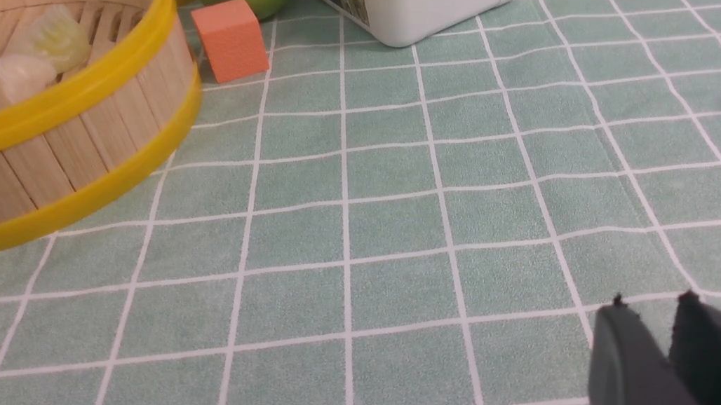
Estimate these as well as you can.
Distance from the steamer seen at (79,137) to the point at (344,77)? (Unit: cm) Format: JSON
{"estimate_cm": 16.1}
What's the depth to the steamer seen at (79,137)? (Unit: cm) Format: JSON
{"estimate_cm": 31.8}
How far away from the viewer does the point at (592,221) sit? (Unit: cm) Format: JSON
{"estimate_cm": 29.4}
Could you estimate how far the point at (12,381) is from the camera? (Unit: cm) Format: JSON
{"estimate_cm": 26.8}
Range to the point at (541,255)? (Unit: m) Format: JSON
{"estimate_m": 0.283}
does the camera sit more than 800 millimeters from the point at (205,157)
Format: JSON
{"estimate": false}
